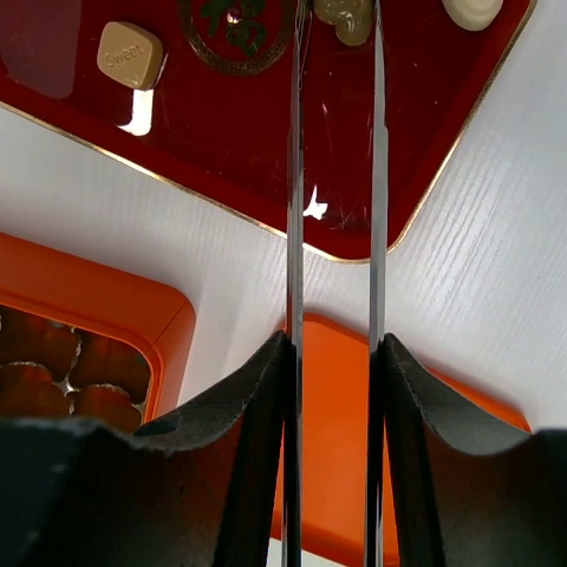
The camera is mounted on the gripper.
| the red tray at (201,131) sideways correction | left by 7.1 cm |
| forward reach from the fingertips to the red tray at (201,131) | 12.9 cm |
